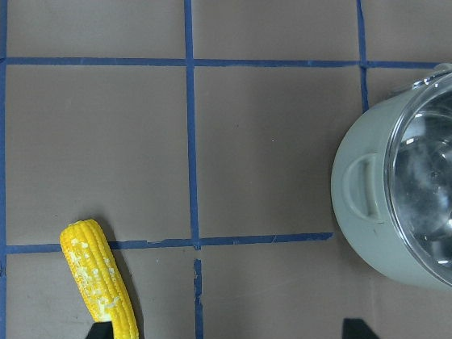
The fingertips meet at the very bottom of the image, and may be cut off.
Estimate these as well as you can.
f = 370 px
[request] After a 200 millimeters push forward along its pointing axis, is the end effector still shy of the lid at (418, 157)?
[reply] yep
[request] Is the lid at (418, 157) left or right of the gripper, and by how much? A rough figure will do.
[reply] right by 27 centimeters
